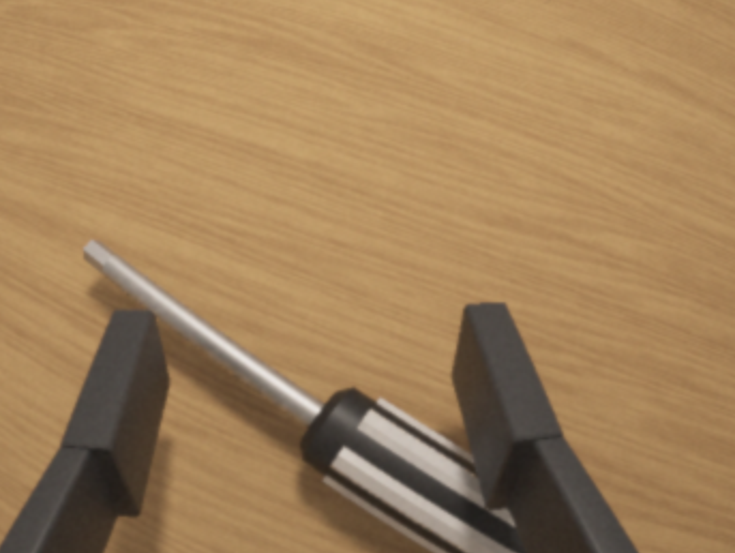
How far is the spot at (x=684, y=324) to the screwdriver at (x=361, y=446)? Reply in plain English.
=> It comes to 11.9 centimetres.
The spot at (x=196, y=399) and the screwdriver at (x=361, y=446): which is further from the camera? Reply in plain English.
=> The spot at (x=196, y=399) is more distant.
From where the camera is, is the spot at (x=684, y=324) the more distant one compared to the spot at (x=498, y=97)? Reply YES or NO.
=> NO
